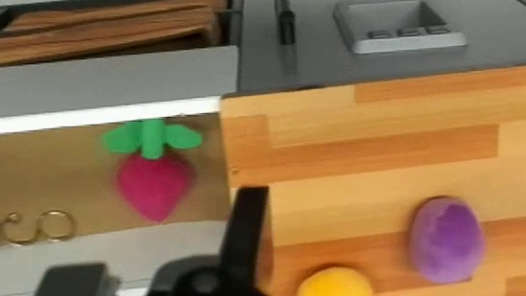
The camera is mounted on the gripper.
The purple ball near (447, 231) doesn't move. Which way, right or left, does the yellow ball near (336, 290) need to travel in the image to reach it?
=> right
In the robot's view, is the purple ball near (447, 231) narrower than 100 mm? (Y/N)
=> Y
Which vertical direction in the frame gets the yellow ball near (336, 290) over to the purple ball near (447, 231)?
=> up
